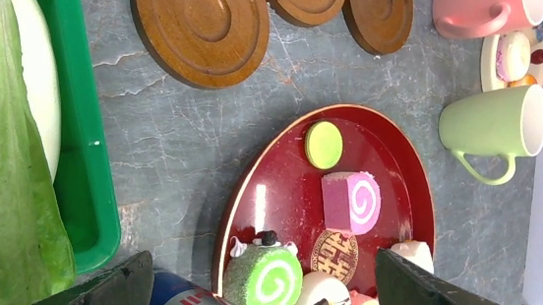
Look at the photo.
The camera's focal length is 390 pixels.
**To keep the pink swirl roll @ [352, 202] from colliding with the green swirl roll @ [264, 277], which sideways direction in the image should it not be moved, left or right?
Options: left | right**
left

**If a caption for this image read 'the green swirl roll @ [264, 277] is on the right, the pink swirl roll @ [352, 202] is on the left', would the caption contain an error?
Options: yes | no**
yes

